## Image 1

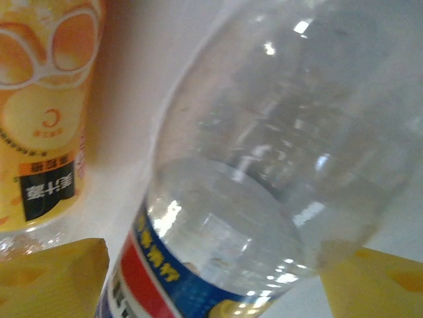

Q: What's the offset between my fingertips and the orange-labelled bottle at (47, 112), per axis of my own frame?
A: 5.7 cm left / 4.7 cm up / 1.5 cm forward.
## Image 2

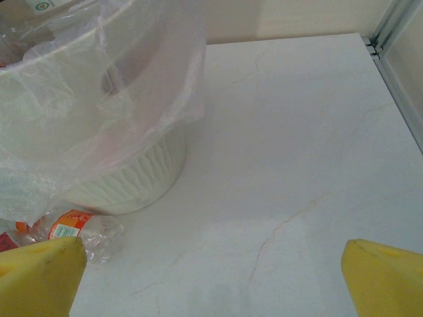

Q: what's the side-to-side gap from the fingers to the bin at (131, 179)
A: 9.7 cm left.
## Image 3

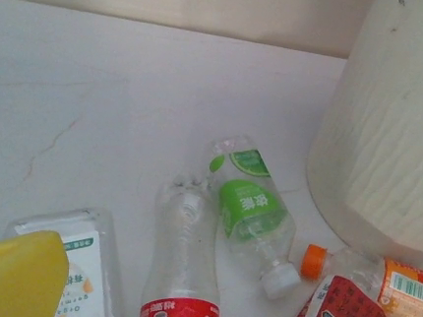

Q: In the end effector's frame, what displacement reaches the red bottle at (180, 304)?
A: 5.6 cm left / 18.3 cm down / 12.3 cm forward.
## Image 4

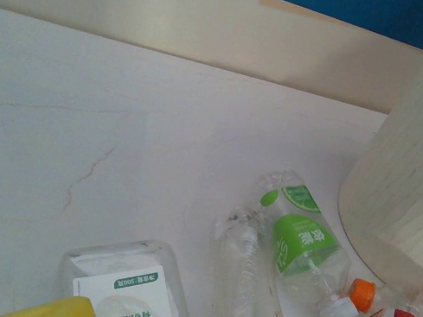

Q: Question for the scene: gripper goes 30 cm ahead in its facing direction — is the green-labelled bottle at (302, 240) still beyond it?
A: No.
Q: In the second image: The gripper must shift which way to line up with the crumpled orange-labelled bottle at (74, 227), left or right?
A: Left.
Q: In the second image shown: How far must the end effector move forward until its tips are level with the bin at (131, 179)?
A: Around 19.6 cm.
